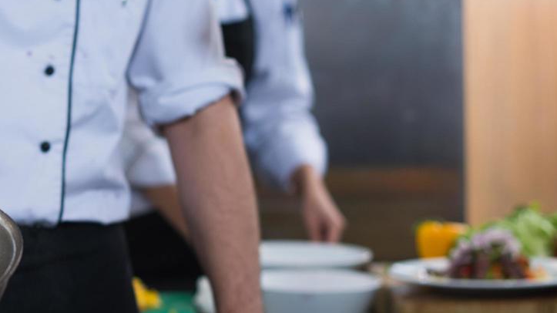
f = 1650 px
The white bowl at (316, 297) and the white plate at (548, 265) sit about 0.46 metres from each other.
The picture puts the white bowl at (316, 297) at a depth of 2.31 metres.
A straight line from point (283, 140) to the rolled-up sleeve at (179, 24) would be 1.21 metres long.
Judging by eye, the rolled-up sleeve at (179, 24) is 1.91 metres from the camera.
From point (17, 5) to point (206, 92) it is 0.26 metres.
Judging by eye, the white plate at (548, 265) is 2.55 metres from the camera.
